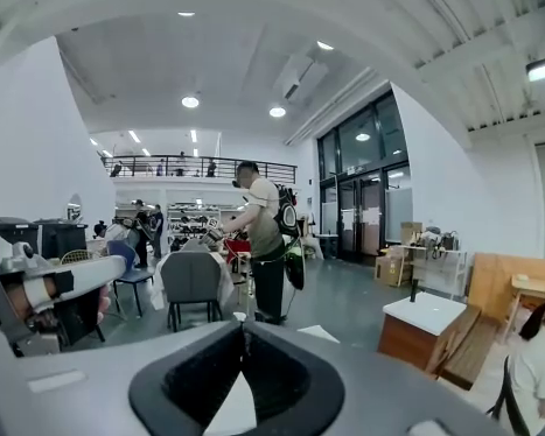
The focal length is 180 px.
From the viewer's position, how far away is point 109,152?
19.066 feet

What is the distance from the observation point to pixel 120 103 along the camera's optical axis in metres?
4.386

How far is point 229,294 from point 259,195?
953 mm

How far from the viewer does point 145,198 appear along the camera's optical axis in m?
5.249

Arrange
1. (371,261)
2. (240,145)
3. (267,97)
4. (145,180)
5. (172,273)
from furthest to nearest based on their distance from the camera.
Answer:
1. (240,145)
2. (267,97)
3. (145,180)
4. (371,261)
5. (172,273)

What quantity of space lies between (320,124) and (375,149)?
7.189 ft

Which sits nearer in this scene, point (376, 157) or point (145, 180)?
point (376, 157)

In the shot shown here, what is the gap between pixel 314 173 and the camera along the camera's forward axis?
6389mm

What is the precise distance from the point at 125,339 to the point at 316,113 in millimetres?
6823

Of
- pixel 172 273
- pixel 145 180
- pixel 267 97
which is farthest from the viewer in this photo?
pixel 267 97

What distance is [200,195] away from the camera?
623.9 cm

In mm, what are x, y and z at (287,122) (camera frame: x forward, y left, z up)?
(7124, -716, 4025)

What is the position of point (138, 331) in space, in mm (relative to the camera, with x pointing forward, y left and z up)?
(1120, 1201, -1037)

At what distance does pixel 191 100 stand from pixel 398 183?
6011 millimetres

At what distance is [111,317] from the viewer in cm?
120.8

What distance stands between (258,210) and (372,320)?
1.801 meters

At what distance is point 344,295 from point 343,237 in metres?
3.124

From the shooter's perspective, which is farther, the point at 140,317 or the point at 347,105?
the point at 347,105

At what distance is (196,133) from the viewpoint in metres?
6.990

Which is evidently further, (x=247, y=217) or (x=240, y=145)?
(x=240, y=145)

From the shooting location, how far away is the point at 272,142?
736.6cm

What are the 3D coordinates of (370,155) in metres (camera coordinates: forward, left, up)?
(4.587, -2.725, 1.734)

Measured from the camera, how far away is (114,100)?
13.818 feet
